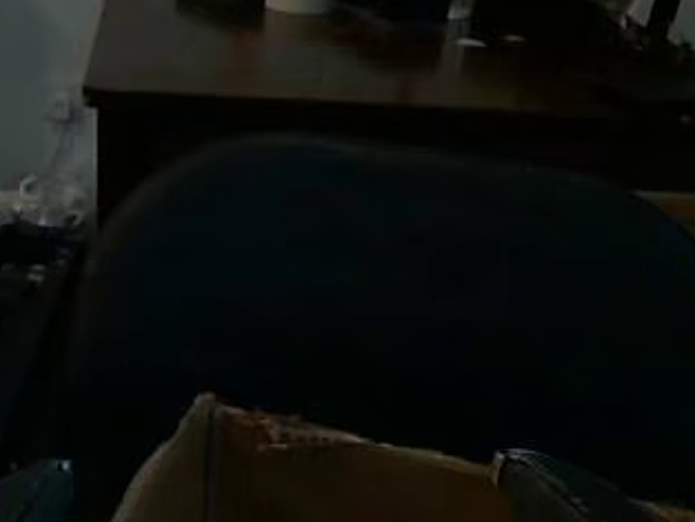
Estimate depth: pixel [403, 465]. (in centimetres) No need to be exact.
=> 55 cm
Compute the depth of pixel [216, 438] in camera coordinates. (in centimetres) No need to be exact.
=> 56 cm
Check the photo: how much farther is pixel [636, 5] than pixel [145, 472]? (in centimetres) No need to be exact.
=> 84 cm
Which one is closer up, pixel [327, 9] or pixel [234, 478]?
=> pixel [234, 478]
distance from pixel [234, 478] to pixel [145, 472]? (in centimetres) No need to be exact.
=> 10 cm
